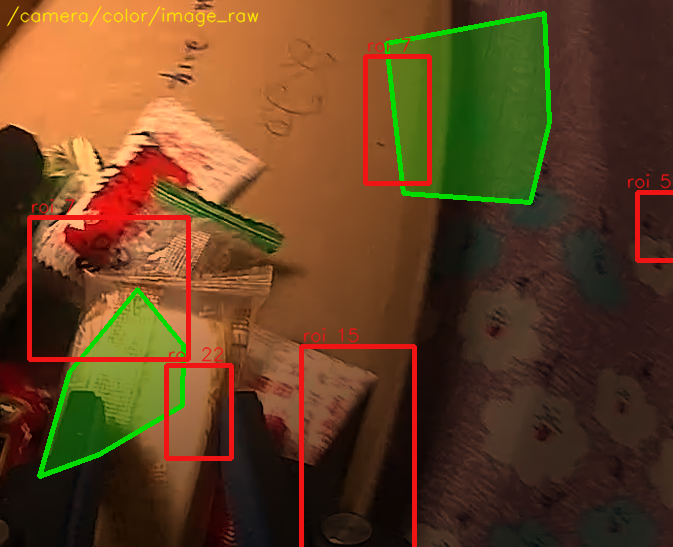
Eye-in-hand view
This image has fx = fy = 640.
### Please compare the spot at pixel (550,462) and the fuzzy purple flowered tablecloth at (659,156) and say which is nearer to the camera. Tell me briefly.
The spot at pixel (550,462) is nearer the lens.

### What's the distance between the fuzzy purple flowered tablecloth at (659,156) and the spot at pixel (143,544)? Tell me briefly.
7.1 inches or so.

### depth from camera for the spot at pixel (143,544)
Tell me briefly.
I'd say 4.4 inches.

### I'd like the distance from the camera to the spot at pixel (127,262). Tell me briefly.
Approximately 6.4 inches.

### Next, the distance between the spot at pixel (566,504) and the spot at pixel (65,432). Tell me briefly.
It's about 4.3 inches.

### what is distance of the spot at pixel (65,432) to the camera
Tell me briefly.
About 3.8 inches from the camera.

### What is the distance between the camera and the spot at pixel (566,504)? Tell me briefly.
Depth: 5.2 inches.

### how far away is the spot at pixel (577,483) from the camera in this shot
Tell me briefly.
5.3 inches.

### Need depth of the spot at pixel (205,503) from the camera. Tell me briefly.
The camera is 4.6 inches from the spot at pixel (205,503).

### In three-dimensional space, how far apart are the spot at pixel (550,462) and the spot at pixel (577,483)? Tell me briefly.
Best guess: 0.4 inches.

